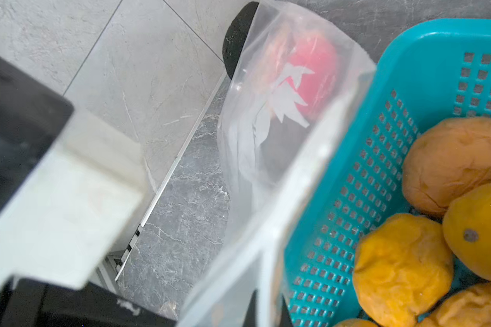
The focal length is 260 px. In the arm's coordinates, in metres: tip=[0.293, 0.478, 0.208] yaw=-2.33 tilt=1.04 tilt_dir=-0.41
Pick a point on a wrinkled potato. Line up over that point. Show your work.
Wrinkled potato: at (457, 158)
Where the gripper would land: (366, 301)
Offset right in the image ≈ 0.085 m
Offset up in the image ≈ 0.090 m
Image right, in the arm's axes = (cos(yaw), sin(yaw)) = (cos(-2.33), sin(-2.33)) = (-0.688, -0.725)
Image up, in the arm's axes = (-sin(yaw), cos(yaw)) = (0.725, -0.688)
Move = offset right * image right + offset up * image up = 0.085 * (-0.688, -0.725) + 0.090 * (0.725, -0.688) = (0.007, -0.124) m
New position = tip + move = (0.293, 0.478) + (0.007, -0.124) = (0.300, 0.354) m
Distance to move = sqrt(0.007^2 + (-0.124)^2) = 0.124 m
Lined up to begin with (within 0.02 m)? 0.124 >= 0.02, so no
